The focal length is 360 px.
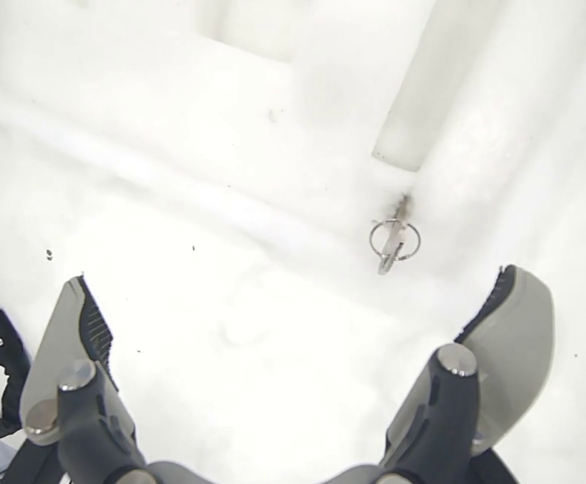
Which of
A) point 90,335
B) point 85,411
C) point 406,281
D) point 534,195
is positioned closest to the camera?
point 85,411

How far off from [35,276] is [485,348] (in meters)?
0.333

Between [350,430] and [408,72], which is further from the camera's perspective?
[350,430]

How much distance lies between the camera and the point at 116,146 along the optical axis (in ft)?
0.606

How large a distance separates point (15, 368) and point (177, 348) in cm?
18.0

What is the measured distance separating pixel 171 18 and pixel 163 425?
0.308 metres

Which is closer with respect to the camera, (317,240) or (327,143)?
(327,143)

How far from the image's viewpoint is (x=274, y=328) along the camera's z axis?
9.44 inches

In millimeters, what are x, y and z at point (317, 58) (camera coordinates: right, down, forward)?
(10, -78, 153)

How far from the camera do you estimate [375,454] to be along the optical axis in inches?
9.89

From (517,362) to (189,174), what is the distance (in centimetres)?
16.0

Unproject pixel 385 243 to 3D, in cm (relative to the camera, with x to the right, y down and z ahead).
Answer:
(4.3, 0.0, 17.2)

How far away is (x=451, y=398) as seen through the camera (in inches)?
2.89

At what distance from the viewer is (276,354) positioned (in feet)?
0.809

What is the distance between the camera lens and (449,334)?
209 mm

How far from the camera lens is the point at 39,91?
18.5cm

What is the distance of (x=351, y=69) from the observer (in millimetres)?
151
